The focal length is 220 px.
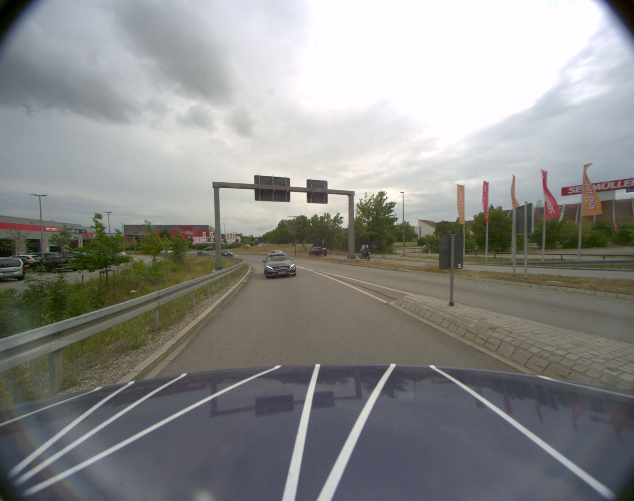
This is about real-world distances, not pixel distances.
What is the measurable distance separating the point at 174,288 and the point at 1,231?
35651 millimetres

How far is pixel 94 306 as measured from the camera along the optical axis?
13230 mm

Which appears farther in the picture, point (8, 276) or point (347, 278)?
point (8, 276)

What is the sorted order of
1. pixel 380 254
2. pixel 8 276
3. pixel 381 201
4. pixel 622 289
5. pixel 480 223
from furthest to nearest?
pixel 480 223
pixel 381 201
pixel 380 254
pixel 8 276
pixel 622 289

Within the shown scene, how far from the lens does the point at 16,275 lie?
55.3 feet

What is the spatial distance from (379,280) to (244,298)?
6162mm

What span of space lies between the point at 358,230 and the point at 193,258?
39164 millimetres

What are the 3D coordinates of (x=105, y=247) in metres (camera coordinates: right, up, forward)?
(-14.88, 0.39, 15.60)

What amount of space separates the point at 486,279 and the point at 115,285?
22604 mm

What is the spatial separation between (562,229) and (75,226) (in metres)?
106

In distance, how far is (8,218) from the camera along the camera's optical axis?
114 ft

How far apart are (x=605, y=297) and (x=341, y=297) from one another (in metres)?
6.98

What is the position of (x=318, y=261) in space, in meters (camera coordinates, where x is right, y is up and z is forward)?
(0.06, -0.98, 27.07)

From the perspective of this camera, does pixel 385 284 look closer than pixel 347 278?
Yes

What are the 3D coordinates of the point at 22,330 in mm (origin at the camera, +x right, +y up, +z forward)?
(-7700, -2019, 5790)

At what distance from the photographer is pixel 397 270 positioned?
44.1 ft

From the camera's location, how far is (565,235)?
159 ft

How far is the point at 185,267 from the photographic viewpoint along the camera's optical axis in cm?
3483

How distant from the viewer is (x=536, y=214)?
7548 mm

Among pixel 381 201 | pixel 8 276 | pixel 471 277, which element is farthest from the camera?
pixel 381 201

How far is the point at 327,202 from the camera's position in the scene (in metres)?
20.5

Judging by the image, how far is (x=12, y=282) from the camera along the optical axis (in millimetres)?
16849

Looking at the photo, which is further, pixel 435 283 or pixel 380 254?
pixel 380 254
